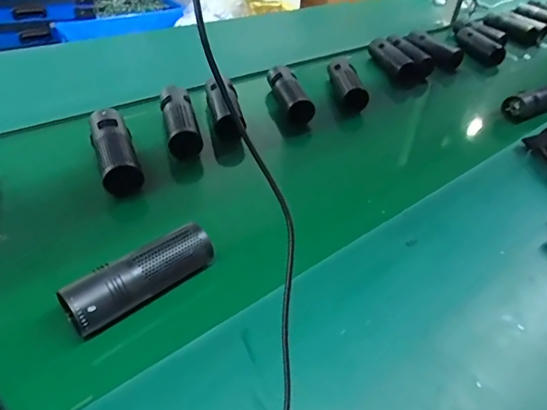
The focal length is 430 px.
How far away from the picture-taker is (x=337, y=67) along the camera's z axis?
0.987 metres

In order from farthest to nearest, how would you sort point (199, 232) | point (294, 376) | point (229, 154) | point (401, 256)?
1. point (229, 154)
2. point (401, 256)
3. point (199, 232)
4. point (294, 376)

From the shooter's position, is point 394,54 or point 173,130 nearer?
point 173,130

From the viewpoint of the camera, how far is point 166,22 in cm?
189.0

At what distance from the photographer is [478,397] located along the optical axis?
17.91 inches

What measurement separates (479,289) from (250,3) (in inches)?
78.24

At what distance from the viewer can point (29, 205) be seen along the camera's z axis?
2.565ft

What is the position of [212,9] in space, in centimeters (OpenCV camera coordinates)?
(-26.8, -87.1, 191.9)

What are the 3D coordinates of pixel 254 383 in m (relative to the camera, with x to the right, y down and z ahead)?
(-0.018, 0.175, 0.434)

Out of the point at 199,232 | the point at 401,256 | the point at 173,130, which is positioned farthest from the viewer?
the point at 173,130

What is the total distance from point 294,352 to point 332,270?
109 mm

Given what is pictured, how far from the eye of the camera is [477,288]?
55.2 centimetres

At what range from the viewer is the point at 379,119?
3.949ft

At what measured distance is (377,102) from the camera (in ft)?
3.854

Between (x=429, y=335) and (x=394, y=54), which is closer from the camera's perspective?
(x=429, y=335)

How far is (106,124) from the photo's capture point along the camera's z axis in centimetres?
69.2

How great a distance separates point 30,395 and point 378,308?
606mm

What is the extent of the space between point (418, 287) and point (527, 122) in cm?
63.9

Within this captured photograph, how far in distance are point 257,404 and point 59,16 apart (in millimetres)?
1755

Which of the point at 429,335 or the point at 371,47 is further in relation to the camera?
the point at 371,47

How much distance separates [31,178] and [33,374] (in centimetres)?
33.3

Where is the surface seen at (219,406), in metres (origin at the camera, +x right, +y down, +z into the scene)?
(-0.051, 0.188, 0.414)

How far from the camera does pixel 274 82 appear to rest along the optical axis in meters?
0.927
